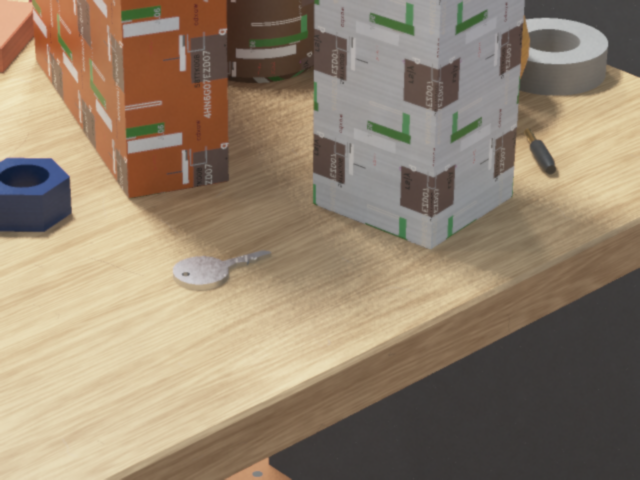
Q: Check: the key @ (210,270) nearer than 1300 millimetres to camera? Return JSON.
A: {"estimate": true}
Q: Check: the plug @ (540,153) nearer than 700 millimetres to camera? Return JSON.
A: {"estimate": false}
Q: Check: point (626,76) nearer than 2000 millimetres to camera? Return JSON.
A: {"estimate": true}
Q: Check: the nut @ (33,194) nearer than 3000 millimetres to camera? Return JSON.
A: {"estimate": true}
